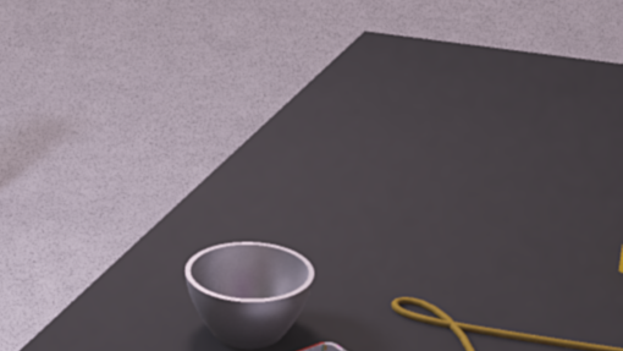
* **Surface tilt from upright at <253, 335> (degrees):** 28
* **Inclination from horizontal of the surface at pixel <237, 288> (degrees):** 63
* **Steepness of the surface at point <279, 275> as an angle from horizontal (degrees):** 70
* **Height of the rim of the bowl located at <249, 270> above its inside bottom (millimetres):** 40
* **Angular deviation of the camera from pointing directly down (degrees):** 67
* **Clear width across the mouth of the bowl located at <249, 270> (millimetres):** 84
